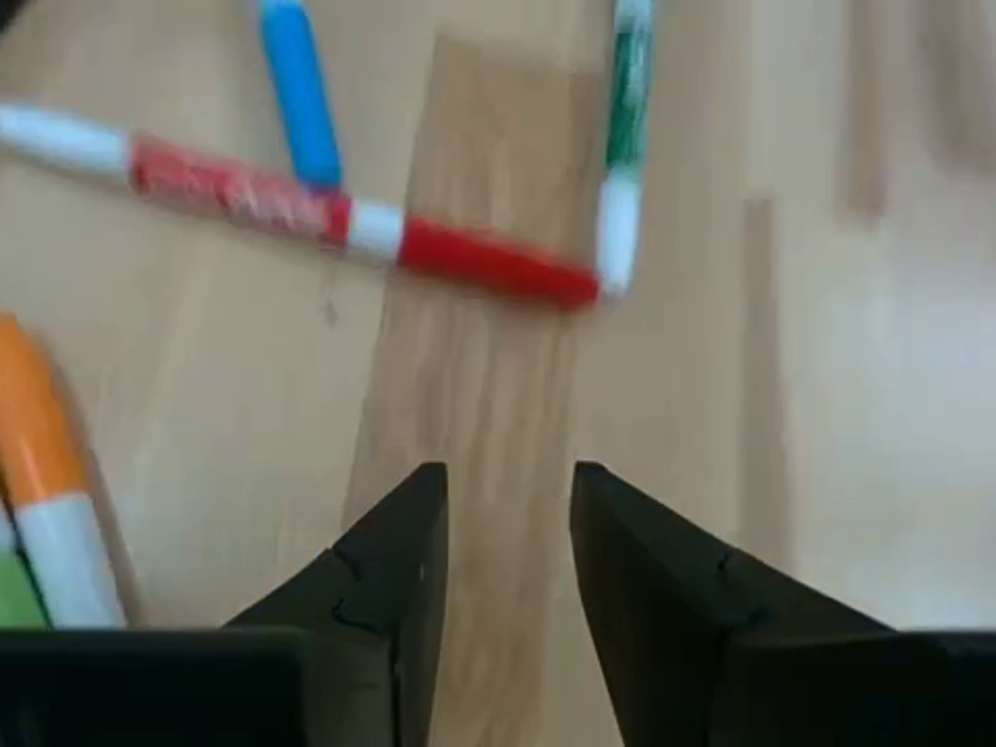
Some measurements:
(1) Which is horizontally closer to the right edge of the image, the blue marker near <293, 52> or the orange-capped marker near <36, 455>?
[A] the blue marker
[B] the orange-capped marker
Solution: A
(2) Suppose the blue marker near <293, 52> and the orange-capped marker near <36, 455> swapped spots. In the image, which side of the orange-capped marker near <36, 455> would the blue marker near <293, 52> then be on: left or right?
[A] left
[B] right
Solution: A
